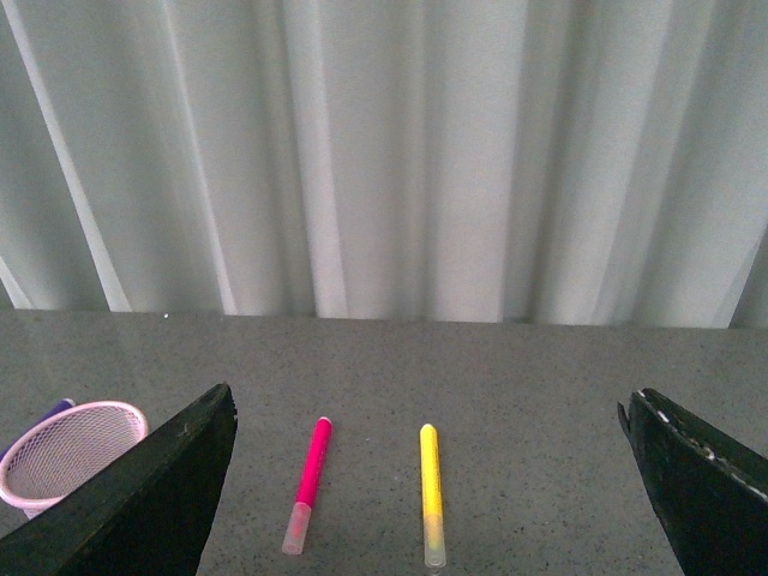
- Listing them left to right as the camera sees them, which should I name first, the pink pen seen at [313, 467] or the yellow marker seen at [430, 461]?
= the pink pen
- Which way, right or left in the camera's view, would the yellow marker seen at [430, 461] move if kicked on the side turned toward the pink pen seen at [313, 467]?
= right
